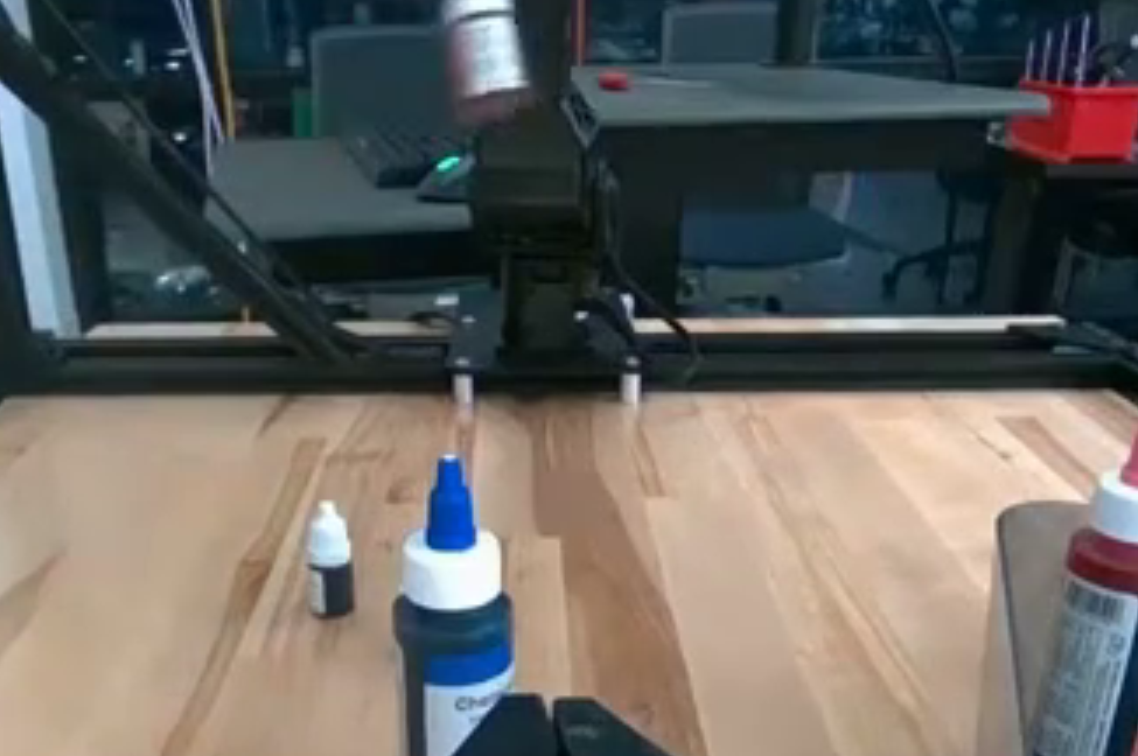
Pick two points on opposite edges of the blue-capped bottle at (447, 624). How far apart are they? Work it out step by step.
True size ~ 3.1 cm
Edges: (398, 629), (510, 619)
Size in pixels = sqrt((510 - 398)**2 + (629 - 619)**2) = 112 px
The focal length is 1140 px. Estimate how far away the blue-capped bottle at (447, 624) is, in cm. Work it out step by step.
Depth = focal length * true size / size in pixels = 1140 * 3.1 / 112 = 31.6 cm
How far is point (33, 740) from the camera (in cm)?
40.2
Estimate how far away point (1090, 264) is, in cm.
311.4
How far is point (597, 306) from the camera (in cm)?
74.4
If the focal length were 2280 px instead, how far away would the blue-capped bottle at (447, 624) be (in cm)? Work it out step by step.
Depth = focal length * true size / size in pixels = 2280 * 3.1 / 112 = 63.1 cm
